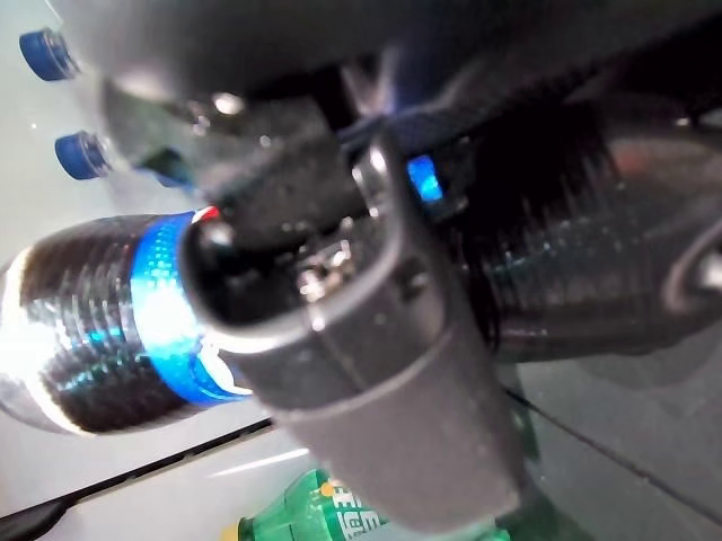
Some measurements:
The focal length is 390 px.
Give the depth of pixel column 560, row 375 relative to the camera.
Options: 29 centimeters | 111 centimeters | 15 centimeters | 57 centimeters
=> 29 centimeters
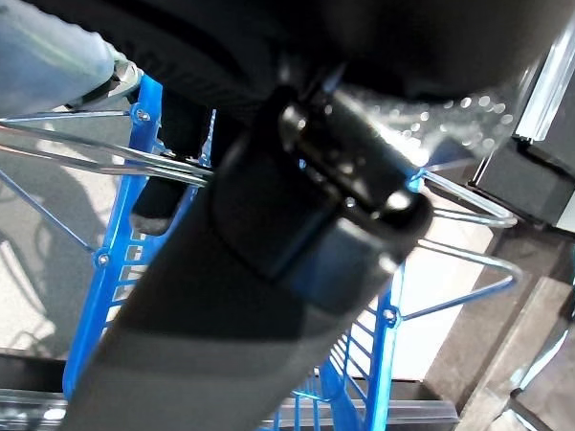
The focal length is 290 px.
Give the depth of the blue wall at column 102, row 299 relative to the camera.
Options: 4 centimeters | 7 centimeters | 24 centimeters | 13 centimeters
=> 24 centimeters
